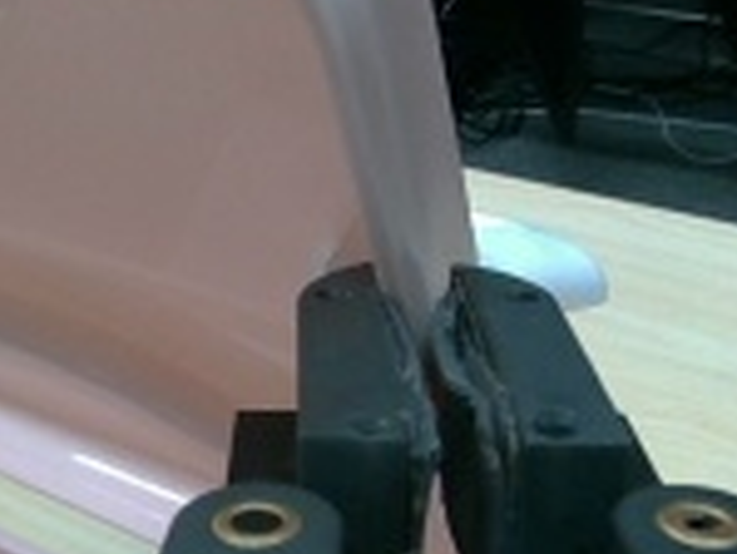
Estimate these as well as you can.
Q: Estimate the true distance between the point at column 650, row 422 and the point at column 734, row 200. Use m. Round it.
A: 1.45 meters
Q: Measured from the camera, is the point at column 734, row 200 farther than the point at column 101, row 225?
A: yep
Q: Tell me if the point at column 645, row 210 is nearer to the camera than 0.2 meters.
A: nope
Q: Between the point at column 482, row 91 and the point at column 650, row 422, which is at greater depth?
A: the point at column 482, row 91
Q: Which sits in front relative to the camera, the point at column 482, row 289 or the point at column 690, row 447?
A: the point at column 482, row 289
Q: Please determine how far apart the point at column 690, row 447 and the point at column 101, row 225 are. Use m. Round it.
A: 0.28 meters
